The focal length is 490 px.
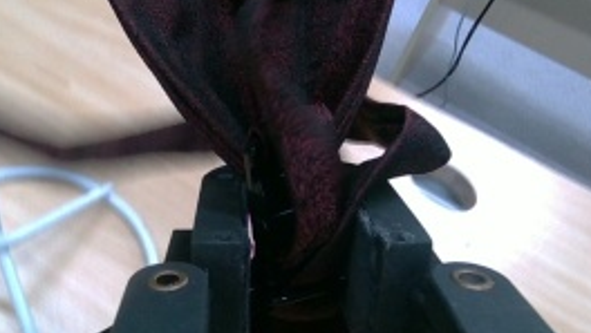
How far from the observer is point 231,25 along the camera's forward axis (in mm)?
94

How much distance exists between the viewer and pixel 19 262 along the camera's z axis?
22.0 cm

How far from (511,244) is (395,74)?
135.2 centimetres

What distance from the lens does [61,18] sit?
1.169 ft

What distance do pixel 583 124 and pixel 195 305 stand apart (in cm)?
205.9

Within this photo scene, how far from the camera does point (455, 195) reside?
345mm

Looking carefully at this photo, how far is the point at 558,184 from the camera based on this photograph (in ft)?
1.27

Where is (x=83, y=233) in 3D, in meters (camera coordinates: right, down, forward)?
(-0.108, 0.034, 0.239)

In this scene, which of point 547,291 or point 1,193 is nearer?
point 1,193

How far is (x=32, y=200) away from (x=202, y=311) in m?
0.22

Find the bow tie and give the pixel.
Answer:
(283, 56)

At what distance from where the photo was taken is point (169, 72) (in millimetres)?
91

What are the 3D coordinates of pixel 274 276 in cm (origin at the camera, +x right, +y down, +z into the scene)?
(-0.4, 2.1, 9.1)

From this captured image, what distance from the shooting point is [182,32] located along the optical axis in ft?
0.30

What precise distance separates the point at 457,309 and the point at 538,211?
326 mm

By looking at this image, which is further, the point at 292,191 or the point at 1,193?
the point at 1,193

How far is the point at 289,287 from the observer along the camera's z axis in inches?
3.59

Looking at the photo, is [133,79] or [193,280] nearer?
[193,280]
